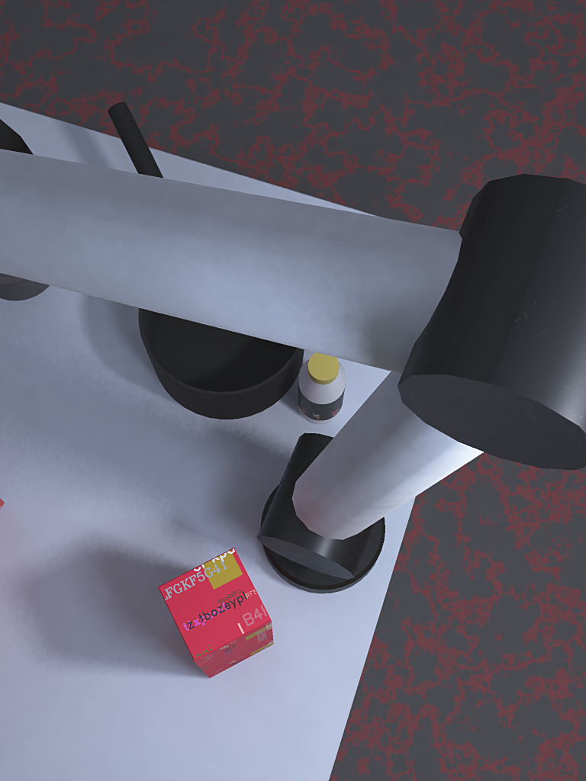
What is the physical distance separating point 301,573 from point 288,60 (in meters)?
1.33

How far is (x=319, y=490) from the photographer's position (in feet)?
3.00

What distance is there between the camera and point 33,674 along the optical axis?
3.798 feet

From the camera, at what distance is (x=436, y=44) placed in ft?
7.31

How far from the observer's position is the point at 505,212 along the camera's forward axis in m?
0.52

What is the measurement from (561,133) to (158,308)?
5.558 feet

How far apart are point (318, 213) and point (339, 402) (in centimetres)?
61.9

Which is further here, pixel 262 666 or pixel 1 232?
pixel 262 666

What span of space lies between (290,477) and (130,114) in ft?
1.41

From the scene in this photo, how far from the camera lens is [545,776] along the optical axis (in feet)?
5.99

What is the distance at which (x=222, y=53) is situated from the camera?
221.8 centimetres

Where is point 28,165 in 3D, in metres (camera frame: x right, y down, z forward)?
(-0.152, -0.129, 0.673)

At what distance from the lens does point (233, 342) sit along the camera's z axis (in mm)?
1261

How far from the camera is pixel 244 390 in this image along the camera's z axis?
114.9 cm

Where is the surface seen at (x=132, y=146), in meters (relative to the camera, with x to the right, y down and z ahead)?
(-0.165, -0.252, 1.207)

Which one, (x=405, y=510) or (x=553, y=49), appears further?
(x=553, y=49)

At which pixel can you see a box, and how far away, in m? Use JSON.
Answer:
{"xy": [218, 613], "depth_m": 0.974}
